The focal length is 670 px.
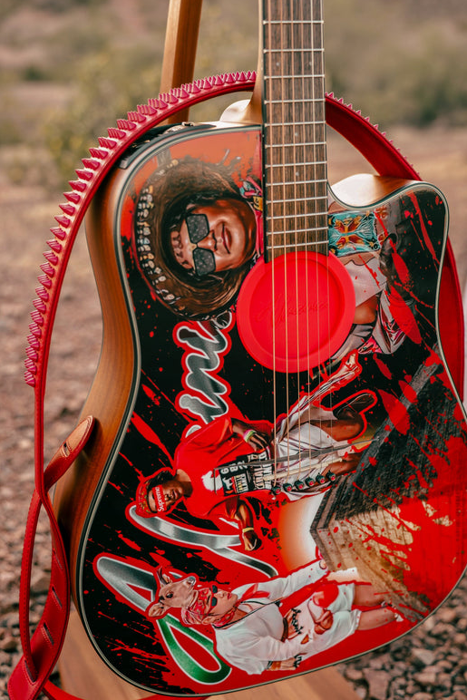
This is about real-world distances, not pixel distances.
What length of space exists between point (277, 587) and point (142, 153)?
0.57m

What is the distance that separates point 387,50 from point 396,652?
24.9ft

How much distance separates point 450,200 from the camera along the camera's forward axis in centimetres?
463

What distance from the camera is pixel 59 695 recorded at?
0.85 meters

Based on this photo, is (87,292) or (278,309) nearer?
(278,309)

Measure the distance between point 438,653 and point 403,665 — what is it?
76 millimetres

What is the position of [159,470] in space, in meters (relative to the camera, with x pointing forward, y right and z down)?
(0.81, -0.09, 0.14)

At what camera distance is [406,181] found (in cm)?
89

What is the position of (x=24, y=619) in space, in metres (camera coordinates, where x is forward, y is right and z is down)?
(0.86, -0.27, 0.35)

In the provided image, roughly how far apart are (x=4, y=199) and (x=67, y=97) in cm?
237

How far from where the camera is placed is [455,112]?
7.28 meters

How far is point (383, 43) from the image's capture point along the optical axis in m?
7.72

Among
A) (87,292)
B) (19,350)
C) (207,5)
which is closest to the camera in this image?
(19,350)

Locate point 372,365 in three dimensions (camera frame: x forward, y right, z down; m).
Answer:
(0.90, 0.19, 0.02)

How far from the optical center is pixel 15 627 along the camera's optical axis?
4.28 ft

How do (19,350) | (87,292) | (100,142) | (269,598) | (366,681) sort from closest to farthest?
(100,142)
(269,598)
(366,681)
(19,350)
(87,292)

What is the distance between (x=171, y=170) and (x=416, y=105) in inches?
281

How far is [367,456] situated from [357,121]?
0.45 metres

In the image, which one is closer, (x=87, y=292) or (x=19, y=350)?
(x=19, y=350)

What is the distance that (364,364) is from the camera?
899 millimetres

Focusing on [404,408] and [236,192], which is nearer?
[236,192]

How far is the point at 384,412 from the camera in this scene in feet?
3.02

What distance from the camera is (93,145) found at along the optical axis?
455 centimetres
